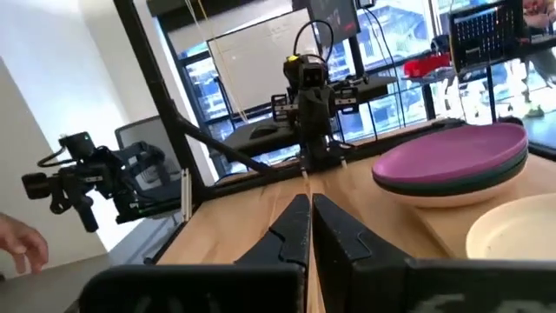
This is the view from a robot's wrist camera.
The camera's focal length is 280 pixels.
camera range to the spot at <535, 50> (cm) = 205
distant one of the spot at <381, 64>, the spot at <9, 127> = spot at <381, 64>
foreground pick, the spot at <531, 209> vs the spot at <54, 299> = spot at <531, 209>
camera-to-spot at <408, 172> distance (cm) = 44
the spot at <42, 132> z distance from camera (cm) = 231
